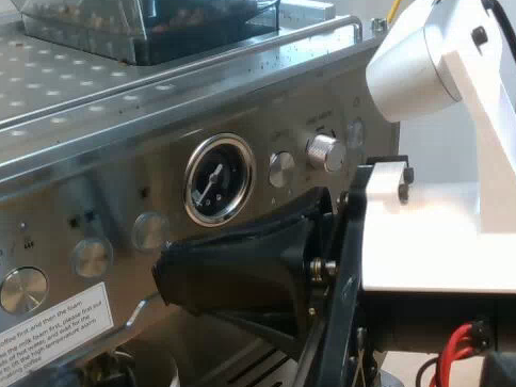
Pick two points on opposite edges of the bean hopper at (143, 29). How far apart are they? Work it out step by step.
Actual span ≈ 15.5 cm
Edge pixels: (26, 29), (276, 29)
Span in the image = 276 − 26 = 250 px
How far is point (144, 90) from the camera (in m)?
0.290
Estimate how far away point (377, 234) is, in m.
0.212
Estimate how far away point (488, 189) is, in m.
0.199
